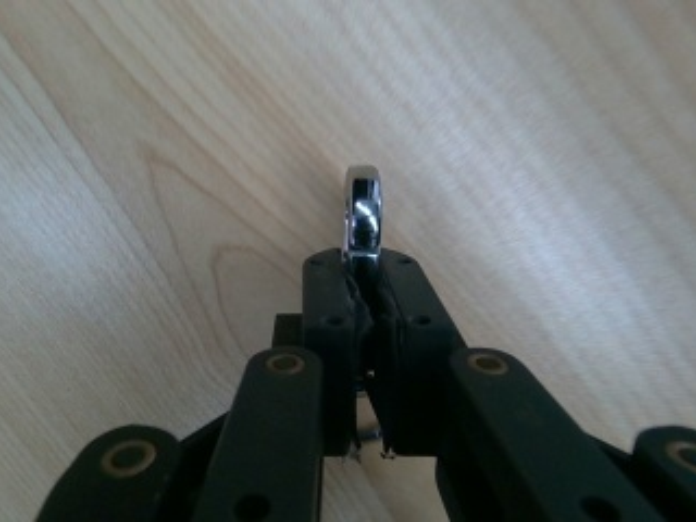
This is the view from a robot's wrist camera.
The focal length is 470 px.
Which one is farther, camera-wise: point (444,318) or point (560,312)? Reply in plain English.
When point (444,318) and point (560,312) are compared by camera distance, the farther is point (560,312).
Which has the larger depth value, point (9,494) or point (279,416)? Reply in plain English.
Out of point (9,494) and point (279,416), the one further from the camera is point (9,494).
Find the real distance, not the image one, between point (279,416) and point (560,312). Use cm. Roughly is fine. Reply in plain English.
From point (279,416) to point (560,312) it is 9 cm.
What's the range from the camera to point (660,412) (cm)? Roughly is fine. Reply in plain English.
In this image, the depth of point (660,412) is roughly 12 cm.
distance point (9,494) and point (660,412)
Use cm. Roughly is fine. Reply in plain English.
The estimated distance from point (660,412) to point (9,494) is 17 cm.
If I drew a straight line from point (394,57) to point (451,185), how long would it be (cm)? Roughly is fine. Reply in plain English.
A string stretched from point (394,57) to point (451,185) would measure 3 cm.
